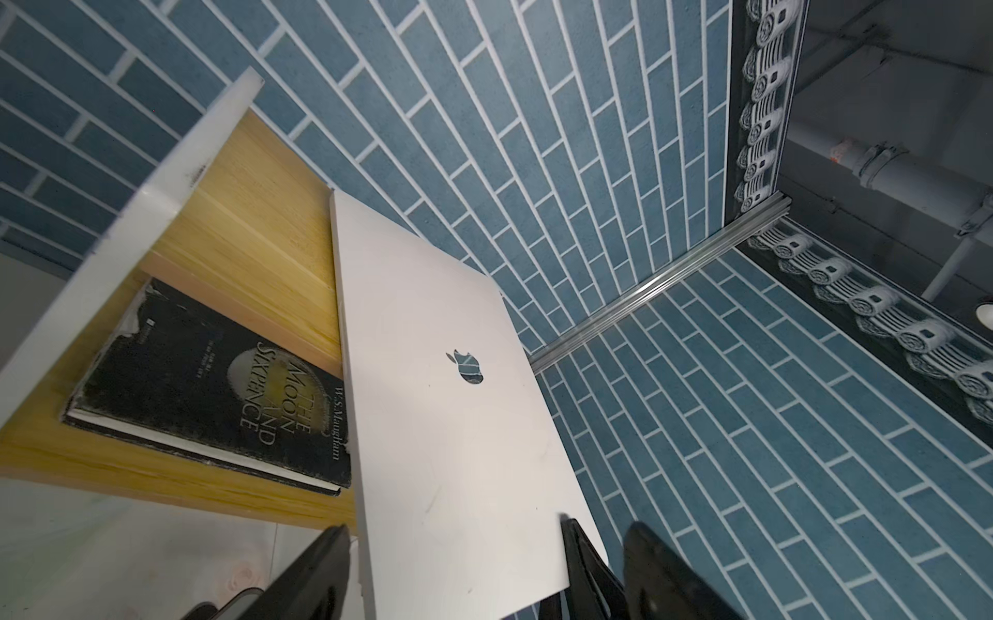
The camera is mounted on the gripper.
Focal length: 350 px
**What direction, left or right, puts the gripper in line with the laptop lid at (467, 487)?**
left

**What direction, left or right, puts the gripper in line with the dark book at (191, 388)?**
left

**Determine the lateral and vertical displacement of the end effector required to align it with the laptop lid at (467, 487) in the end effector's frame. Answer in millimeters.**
11 millimeters to the left, then 77 millimeters down

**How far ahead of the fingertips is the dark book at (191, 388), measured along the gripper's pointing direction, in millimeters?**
approximately 169 millimeters

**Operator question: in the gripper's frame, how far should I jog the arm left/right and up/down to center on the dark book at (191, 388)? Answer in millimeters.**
238 millimeters to the left, then 77 millimeters down

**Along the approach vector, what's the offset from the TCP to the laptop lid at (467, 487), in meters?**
approximately 0.078 meters

